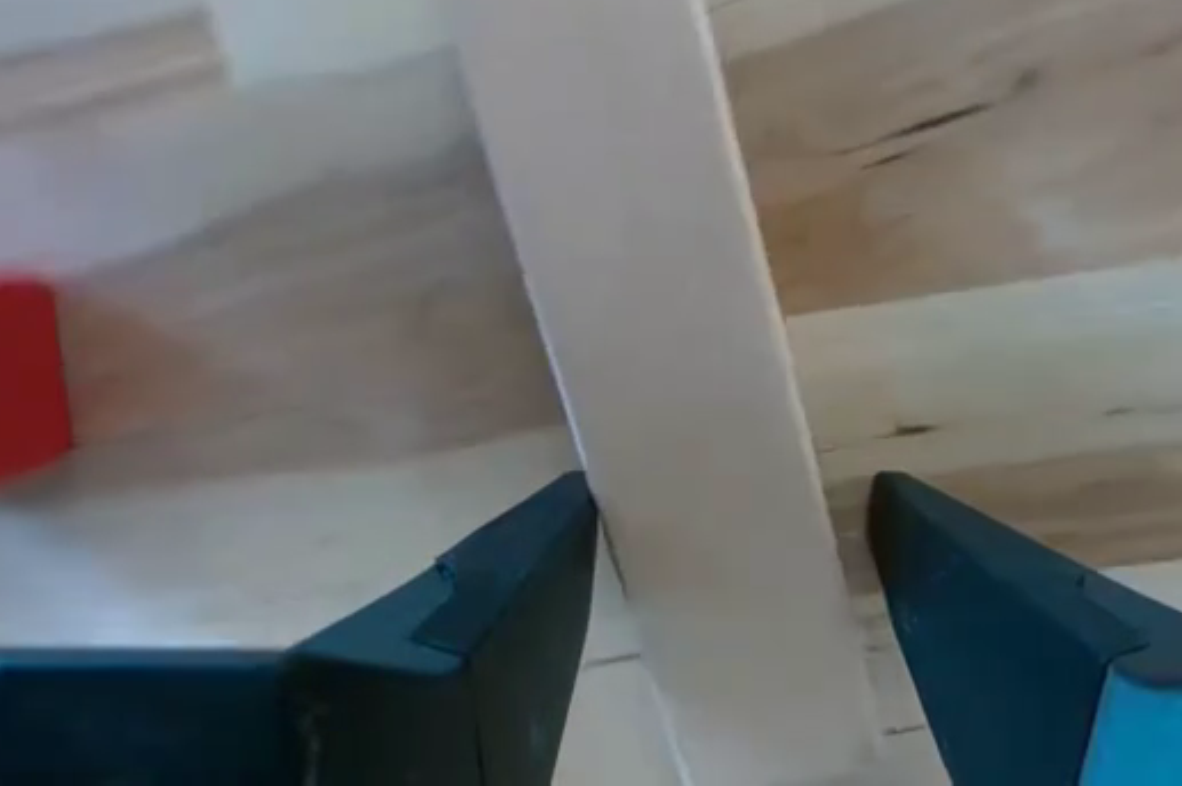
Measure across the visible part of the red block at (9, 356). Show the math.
Real size ≈ 2.9 cm
Endpoints: (9, 277), (9, 476)
Apparent size = 476 − 277 = 199 px
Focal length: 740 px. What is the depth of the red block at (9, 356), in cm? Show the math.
Depth = focal length × real size / apparent size = 740 × 2.9 / 199 = 10.8 cm
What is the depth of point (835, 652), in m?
0.10
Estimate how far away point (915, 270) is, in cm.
10.1
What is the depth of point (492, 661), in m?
0.06
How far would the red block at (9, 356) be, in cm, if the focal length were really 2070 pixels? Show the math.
Depth = focal length × real size / apparent size = 2070 × 2.9 / 199 = 30.2 cm
